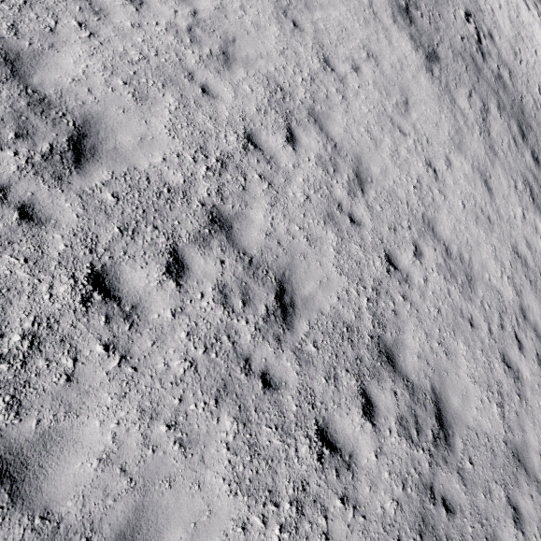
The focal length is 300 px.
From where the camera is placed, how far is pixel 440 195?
28.7ft

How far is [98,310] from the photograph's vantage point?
409 cm

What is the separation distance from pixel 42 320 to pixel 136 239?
1.60 metres

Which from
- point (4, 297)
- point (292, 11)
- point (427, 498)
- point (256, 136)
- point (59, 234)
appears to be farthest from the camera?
point (292, 11)

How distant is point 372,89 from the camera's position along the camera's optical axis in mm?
8963

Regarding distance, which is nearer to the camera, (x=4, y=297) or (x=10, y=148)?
(x=4, y=297)

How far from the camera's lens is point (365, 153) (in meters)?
7.91

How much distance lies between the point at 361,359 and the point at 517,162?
11917mm

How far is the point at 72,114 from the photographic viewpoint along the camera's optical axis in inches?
198

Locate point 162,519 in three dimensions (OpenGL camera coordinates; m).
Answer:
(-1.28, -2.96, -3.49)

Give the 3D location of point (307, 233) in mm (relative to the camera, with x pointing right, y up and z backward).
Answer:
(780, 759, -6147)

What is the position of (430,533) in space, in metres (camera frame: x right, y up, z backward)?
(2.69, -4.43, -4.78)

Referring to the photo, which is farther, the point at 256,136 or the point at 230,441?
the point at 256,136

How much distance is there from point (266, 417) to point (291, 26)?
960 cm

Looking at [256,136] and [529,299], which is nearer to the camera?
[256,136]

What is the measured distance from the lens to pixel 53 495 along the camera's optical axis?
10.6 ft

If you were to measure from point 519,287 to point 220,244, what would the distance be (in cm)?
941

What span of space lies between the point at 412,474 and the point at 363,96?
928cm

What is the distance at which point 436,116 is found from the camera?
10118mm

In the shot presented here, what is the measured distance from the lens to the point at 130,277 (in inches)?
174

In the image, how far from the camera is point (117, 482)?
3460 mm

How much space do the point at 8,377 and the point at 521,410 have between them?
33.0 ft

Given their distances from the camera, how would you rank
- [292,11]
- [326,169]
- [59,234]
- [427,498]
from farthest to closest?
1. [292,11]
2. [326,169]
3. [427,498]
4. [59,234]
